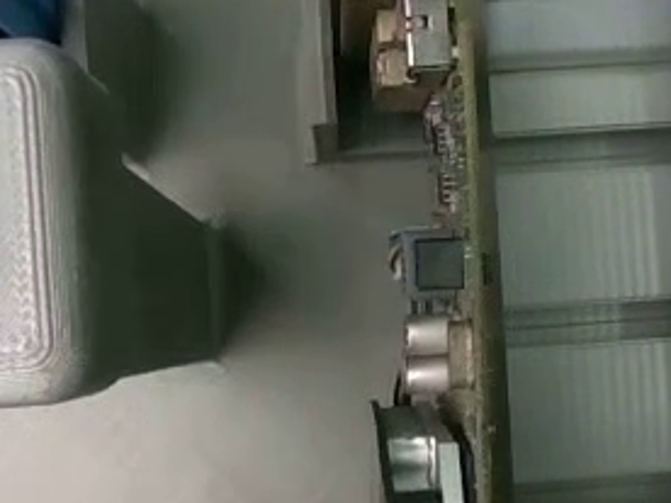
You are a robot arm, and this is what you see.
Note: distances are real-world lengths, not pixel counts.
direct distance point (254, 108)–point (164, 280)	3.7 inches
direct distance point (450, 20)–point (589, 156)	3.7 inches
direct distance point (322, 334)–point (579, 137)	2.9 inches
